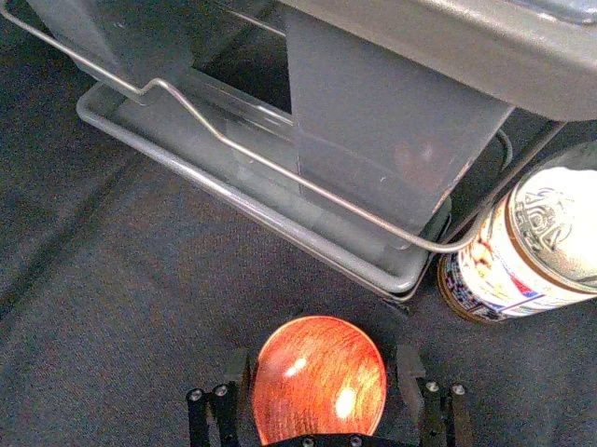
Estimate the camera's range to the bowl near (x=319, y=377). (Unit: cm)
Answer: about 17.1 centimeters
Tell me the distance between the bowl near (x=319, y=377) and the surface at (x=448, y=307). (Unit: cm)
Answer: about 7.9 centimeters
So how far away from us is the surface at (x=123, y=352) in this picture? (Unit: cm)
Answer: about 19.6 centimeters
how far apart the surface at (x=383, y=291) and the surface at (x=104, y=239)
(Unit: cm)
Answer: about 16.3 centimeters
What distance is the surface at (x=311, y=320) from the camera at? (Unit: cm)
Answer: about 17.1 centimeters
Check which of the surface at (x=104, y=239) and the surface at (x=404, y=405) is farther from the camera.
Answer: the surface at (x=104, y=239)
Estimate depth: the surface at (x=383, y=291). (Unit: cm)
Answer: about 19.0 centimeters
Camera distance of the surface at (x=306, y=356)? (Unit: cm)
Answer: about 17.3 centimeters
